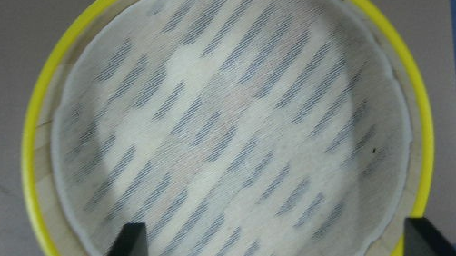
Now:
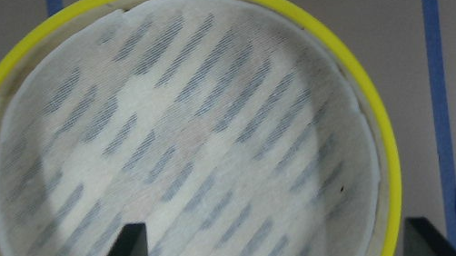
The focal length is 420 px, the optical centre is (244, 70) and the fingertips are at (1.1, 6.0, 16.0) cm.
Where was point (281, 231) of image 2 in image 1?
[317, 188]
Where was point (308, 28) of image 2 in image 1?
out of view
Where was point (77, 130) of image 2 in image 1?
[129, 96]
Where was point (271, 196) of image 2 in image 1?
[308, 157]
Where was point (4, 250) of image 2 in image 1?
[65, 205]
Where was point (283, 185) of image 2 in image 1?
[320, 147]
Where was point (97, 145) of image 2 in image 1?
[148, 110]
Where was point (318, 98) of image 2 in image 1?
[353, 66]
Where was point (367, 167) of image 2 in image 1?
[399, 129]
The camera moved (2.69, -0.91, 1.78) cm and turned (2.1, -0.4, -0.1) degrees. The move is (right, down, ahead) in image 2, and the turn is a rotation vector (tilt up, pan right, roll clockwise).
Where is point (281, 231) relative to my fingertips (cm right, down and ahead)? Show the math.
In image 1: (317, 188)
Lens distortion: small
Corrected for the turn = (317, 188) rotated by (-2.1, 0.4, 0.1) degrees = (321, 205)
Disparity in x = 321 − 281 = 40 px
Pixels from centre = 321 − 244 = 77 px
Depth = (focal length × move right − pixels from centre × move ahead) / disparity = (420 × 2.69 − 77 × 1.78) / 40 = (1129.8 − 137.06) / 40 = 992.74 / 40 = 24.8 cm
Right of the camera = (x − centre x) × depth / focal length = (281 − 244) × 24.8 / 420 = 2.2 cm
Down from the camera = (y − centre y) × depth / focal length = (231 − 70) × 24.8 / 420 = 9.5 cm
Offset = (right, down, depth) − fingertips = (2.2, 9.5, 24.8) − (1.1, 6.0, 16.0) = (1.1, 3.5, 8.8) cm
Between the fingers? no
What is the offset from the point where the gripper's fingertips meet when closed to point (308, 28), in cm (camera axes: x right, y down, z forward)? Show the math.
In image 1: out of view, so can't triangulate
Estimated depth ≈ 22.0 cm
Right of the camera = (x − centre x) × depth / focal length = (308 − 244) × 22.0 / 420 = 3.4 cm
Down from the camera = (y − centre y) × depth / focal length = (28 − 70) × 22.0 / 420 = -2.2 cm
Offset = (right, down, depth) − fingertips = (3.4, -2.2, 22.0) − (1.1, 6.0, 16.0) = (2.3, -8.2, 6.0) cm
Between the fingers? no
